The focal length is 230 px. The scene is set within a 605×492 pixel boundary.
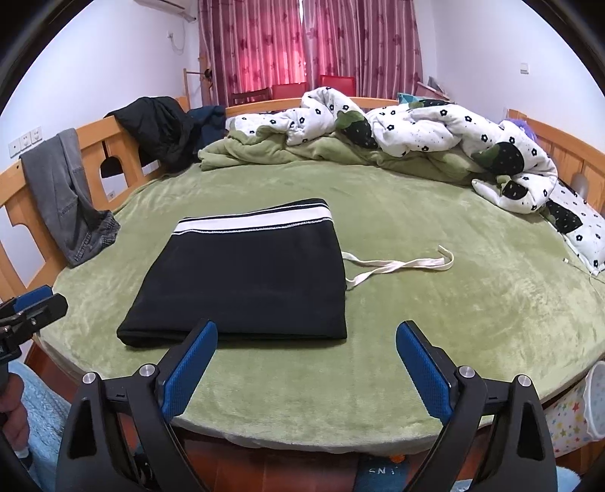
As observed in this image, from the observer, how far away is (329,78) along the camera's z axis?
5.783ft

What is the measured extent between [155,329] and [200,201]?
19.40 inches

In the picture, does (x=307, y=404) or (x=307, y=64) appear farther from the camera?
(x=307, y=64)

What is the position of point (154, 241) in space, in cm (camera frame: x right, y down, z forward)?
(-37.7, -4.3, 48.7)

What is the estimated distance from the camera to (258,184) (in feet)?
2.312

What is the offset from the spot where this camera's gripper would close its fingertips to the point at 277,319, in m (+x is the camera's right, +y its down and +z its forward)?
(-0.036, 0.035, 0.136)

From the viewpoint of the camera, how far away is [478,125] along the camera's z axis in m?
0.508

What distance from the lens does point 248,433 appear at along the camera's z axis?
192mm

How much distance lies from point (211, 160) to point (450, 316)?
100.8 centimetres

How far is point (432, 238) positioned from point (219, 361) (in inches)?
17.42

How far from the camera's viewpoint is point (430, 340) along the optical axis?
26.1 centimetres

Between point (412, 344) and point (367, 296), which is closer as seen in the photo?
point (412, 344)

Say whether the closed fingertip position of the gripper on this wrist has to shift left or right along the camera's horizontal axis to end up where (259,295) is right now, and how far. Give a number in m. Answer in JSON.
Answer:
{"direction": "left", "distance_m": 0.062}

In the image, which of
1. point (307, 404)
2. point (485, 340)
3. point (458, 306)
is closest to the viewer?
point (307, 404)

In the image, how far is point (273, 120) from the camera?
0.788 metres

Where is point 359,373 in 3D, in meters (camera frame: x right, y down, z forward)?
(0.060, 0.131, 0.240)

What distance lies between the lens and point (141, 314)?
0.858 feet

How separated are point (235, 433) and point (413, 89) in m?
2.862

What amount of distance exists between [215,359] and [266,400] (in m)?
0.085

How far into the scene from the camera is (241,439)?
0.194 metres

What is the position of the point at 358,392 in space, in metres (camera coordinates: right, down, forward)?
(0.056, 0.147, 0.222)

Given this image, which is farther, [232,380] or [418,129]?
[418,129]

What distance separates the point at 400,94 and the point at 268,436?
1.258 metres

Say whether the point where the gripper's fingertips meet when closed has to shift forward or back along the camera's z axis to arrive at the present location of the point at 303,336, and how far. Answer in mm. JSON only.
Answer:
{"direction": "forward", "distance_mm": 135}

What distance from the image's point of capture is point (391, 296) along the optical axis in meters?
0.324

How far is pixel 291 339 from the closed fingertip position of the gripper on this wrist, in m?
0.166

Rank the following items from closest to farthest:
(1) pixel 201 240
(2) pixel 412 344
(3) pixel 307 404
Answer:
(2) pixel 412 344 < (3) pixel 307 404 < (1) pixel 201 240
